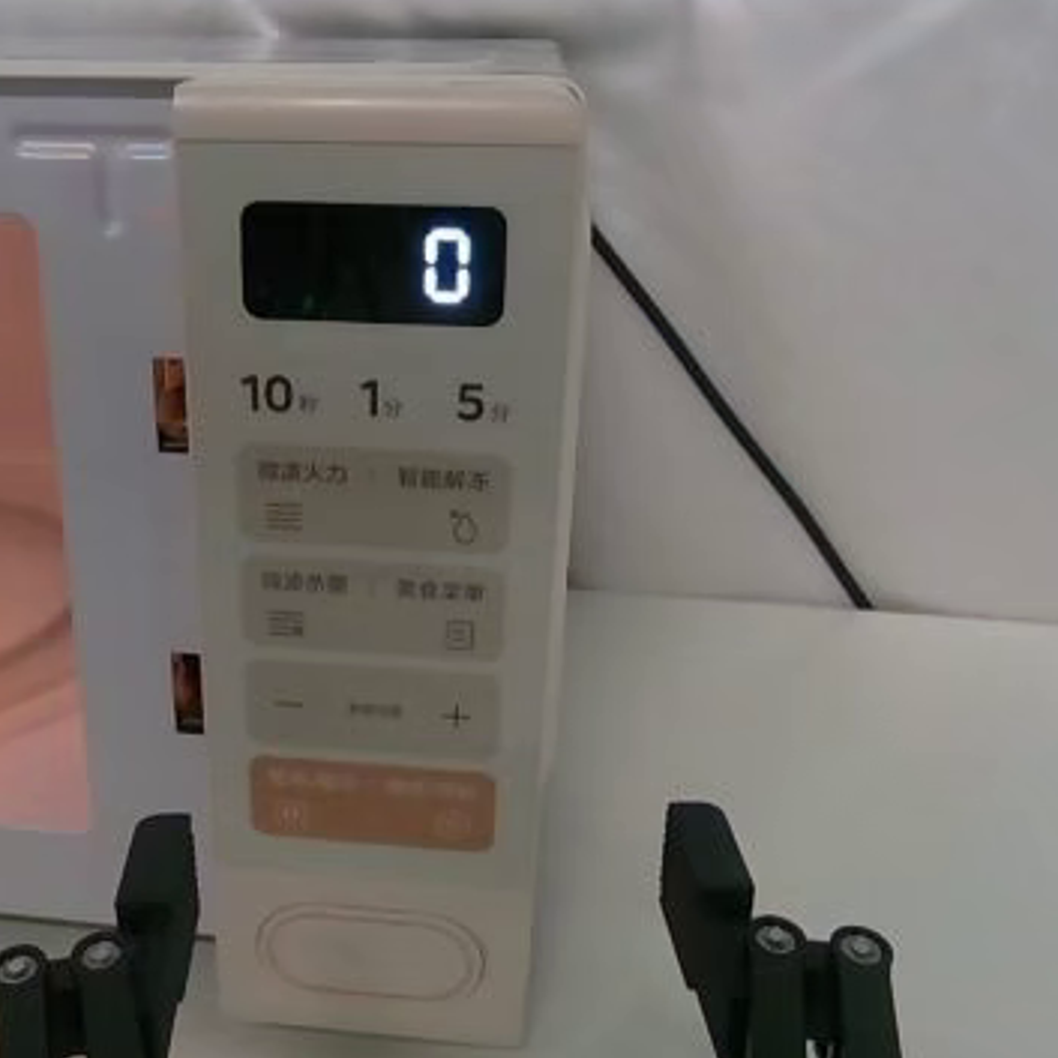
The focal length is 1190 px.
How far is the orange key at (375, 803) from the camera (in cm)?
27.6
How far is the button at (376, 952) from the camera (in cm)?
29.8
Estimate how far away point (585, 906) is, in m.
0.37
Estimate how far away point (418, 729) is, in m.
0.27
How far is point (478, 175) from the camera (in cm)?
22.1
